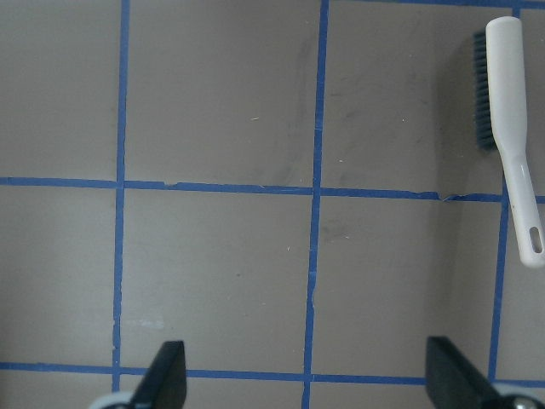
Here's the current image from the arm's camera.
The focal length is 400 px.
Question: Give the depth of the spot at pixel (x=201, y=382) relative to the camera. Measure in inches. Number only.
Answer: 19.9

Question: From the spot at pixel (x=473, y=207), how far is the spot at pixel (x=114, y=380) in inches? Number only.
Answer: 19.9

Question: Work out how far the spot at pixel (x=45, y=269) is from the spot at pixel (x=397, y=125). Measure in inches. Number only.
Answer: 18.7

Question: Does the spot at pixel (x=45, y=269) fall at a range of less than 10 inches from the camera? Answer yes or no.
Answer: No

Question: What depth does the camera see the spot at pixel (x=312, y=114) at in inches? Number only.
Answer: 19.2

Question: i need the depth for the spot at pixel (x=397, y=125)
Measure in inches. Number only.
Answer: 19.2

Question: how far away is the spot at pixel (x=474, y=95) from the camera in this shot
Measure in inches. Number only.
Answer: 19.1

